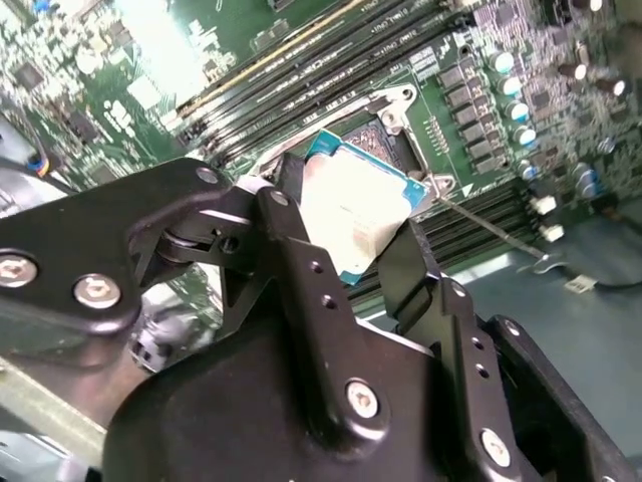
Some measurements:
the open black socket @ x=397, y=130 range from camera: 208 mm
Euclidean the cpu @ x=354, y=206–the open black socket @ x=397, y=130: 78 mm
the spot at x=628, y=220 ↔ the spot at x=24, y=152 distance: 346 mm
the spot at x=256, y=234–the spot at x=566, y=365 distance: 162 mm
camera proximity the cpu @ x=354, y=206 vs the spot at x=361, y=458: The spot at x=361, y=458
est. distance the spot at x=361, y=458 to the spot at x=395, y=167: 177 mm
